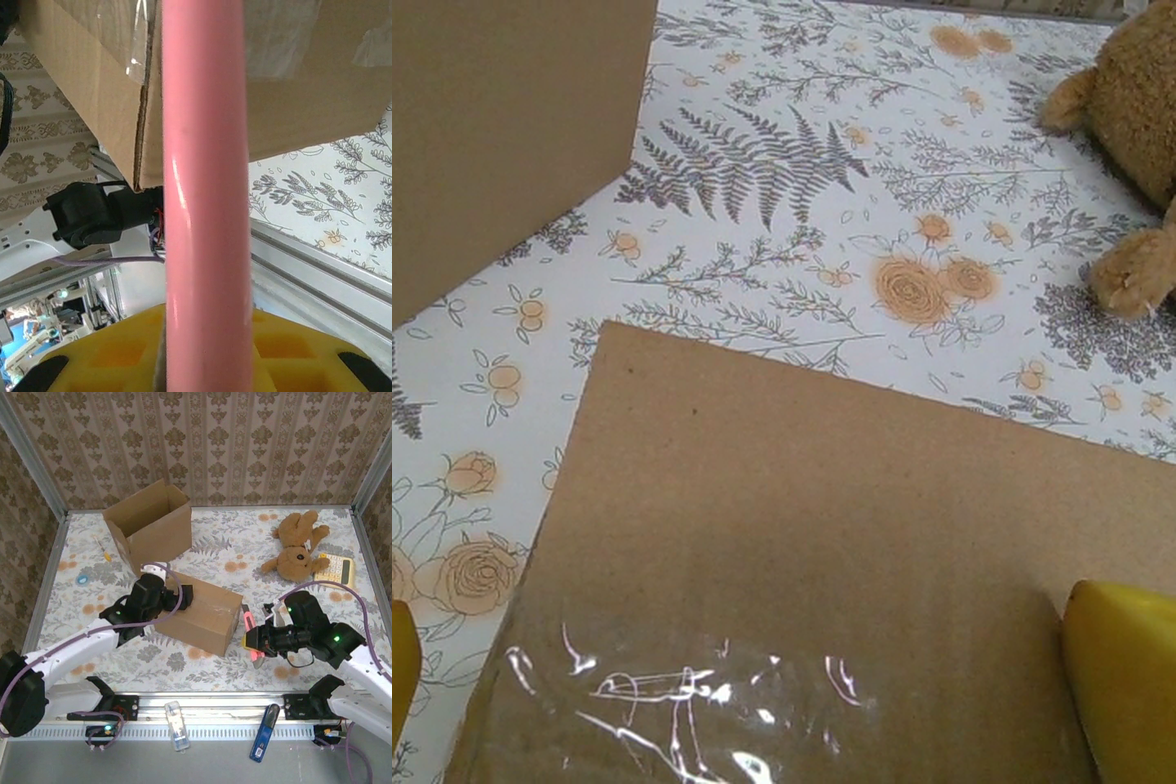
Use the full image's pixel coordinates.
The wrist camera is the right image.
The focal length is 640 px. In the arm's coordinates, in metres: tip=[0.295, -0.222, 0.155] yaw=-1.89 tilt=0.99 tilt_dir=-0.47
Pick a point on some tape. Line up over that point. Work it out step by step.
Tape: pixel (685, 705)
Spot straight below the gripper: (733, 625)
Gap right in the image: about -0.008 m
Gap up in the image: about -0.011 m
Image right, in the arm's axes = (cos(yaw), sin(yaw)) = (cos(-1.89), sin(-1.89)) = (-0.314, -0.949)
Image up, in the arm's axes = (-sin(yaw), cos(yaw)) = (0.949, -0.314)
Move = gap right * image right + gap up * image up = -0.008 * (-0.314, -0.949) + (-0.011) * (0.949, -0.314) = (-0.008, 0.011) m
New position = tip + move = (0.295, -0.222) + (-0.008, 0.011) = (0.287, -0.211) m
Distance to move = sqrt((-0.008)^2 + 0.011^2) = 0.014 m
Lined up before moving (within 0.02 m)? 0.014 < 0.02, so yes
